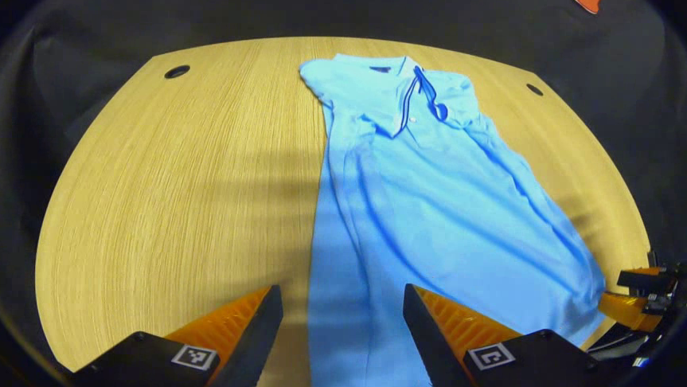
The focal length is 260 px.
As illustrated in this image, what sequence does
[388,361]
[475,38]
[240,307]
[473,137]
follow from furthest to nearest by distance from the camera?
1. [475,38]
2. [473,137]
3. [388,361]
4. [240,307]

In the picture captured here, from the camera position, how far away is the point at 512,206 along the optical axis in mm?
250

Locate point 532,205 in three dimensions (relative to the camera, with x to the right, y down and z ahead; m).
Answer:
(0.233, 0.017, 0.251)

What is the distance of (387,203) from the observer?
0.774ft

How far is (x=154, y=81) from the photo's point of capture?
362mm

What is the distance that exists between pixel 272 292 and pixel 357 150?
18.8 centimetres

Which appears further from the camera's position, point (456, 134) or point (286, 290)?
point (456, 134)

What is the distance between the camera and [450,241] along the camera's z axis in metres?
0.223

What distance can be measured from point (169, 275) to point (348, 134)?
0.824ft

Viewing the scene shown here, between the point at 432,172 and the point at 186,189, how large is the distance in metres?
0.269

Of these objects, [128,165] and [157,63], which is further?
[157,63]

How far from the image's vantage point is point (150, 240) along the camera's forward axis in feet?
0.644

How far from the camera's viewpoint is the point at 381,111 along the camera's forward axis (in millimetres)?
319

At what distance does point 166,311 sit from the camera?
6.34 inches

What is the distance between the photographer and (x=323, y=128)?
30.3cm

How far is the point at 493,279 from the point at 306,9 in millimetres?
607

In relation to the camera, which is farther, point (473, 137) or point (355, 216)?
point (473, 137)

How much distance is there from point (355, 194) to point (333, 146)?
0.071 meters

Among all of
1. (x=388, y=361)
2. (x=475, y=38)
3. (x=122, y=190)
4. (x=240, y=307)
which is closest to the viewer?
(x=240, y=307)

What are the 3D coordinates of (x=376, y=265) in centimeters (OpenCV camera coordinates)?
(2.8, 6.9, 20.5)

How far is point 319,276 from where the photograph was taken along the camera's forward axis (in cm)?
20.0

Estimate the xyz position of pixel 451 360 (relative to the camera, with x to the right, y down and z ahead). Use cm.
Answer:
(4.3, 7.5, 7.3)

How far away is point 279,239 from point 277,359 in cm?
12.0
